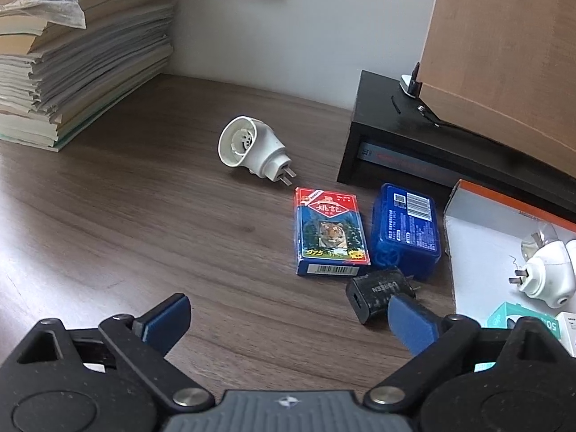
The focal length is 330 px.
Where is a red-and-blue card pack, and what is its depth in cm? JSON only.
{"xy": [330, 239], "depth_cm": 27.5}
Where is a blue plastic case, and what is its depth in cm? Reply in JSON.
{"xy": [404, 239], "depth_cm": 26.7}
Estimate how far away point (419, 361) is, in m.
0.074
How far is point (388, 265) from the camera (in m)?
0.276
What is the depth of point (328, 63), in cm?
48.1
